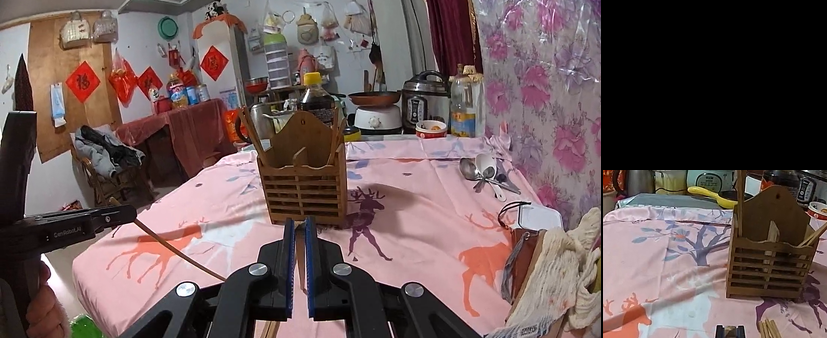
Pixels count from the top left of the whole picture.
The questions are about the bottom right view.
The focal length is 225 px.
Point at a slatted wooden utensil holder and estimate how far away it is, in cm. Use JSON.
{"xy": [768, 261], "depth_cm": 37.6}
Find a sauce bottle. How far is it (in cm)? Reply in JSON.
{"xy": [780, 174], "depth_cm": 36.7}
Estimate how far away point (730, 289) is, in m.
0.401
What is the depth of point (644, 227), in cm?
60.2
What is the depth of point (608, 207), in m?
1.747
